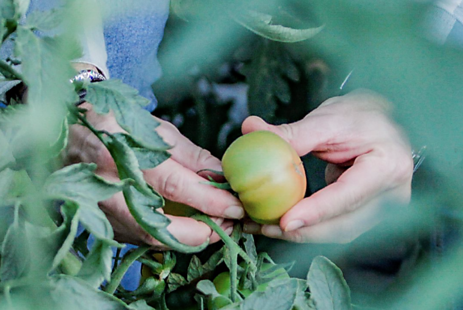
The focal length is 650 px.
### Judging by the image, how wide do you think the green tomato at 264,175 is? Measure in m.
0.064

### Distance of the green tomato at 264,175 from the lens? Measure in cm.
46.7

